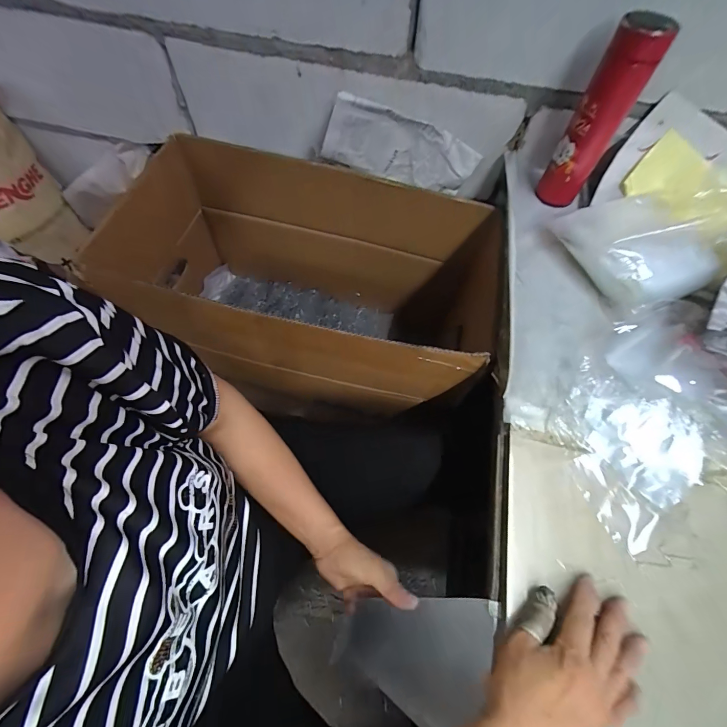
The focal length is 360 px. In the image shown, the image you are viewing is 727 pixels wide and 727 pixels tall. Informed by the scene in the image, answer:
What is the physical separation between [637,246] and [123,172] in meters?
0.922

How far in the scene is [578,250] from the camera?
1.716ft

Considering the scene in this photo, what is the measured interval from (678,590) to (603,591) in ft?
0.251

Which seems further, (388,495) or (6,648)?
(388,495)

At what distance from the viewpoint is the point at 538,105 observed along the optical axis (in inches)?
23.46

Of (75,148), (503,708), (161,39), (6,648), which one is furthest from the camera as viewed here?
(75,148)

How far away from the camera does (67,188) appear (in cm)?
79.9

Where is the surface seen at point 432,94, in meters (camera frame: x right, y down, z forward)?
(0.118, -0.460, 0.607)

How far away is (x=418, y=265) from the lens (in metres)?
0.798

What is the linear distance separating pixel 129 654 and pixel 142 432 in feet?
0.432

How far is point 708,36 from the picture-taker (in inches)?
19.23

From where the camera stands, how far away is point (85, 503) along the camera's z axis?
0.663ft

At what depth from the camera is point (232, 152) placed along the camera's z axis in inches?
23.18

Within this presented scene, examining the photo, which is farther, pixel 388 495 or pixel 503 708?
pixel 388 495

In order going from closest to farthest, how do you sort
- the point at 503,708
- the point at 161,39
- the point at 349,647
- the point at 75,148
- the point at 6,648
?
the point at 6,648, the point at 503,708, the point at 349,647, the point at 161,39, the point at 75,148

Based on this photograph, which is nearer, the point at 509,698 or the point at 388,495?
the point at 509,698

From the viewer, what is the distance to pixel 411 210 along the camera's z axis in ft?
2.196

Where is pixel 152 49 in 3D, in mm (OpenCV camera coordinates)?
(-341, -506, 572)

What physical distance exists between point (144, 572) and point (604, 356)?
0.518m

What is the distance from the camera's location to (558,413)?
425 mm

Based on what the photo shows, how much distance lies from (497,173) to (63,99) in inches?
35.52

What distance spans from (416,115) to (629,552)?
2.274 feet

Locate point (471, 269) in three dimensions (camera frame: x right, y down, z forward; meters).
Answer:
(0.234, -0.204, 0.769)
